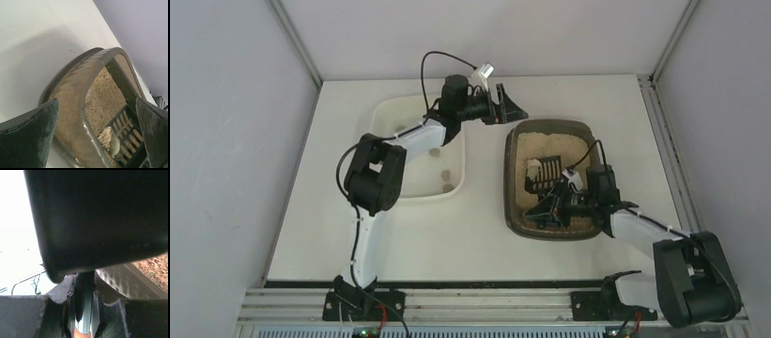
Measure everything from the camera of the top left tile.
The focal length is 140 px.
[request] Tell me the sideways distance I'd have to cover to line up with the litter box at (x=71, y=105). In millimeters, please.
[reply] For the litter box at (x=71, y=105): 32 mm left.
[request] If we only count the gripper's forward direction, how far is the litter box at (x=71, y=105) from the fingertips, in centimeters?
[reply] The litter box at (x=71, y=105): 1.0 cm.
